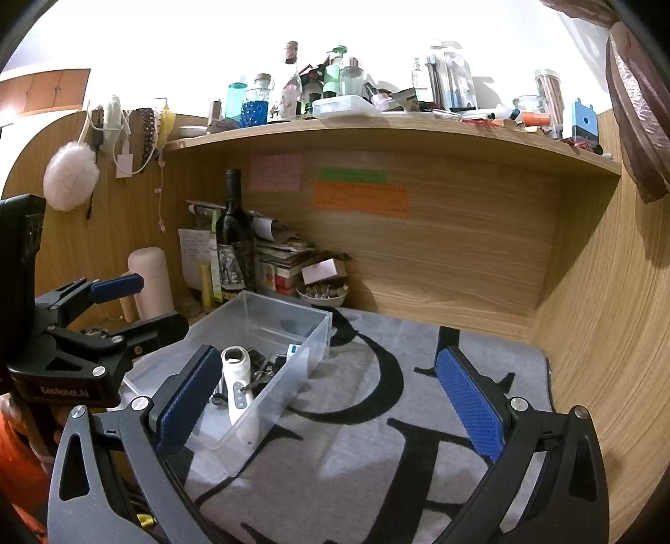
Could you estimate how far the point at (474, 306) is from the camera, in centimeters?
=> 47.2 centimeters.
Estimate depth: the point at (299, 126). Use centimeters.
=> 29.1 centimeters.
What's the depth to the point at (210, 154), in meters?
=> 0.519 meters.
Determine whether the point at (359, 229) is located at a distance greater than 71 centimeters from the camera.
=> Nope.
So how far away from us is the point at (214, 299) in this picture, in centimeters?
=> 53.2 centimeters.
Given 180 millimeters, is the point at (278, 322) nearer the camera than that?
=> Nope.
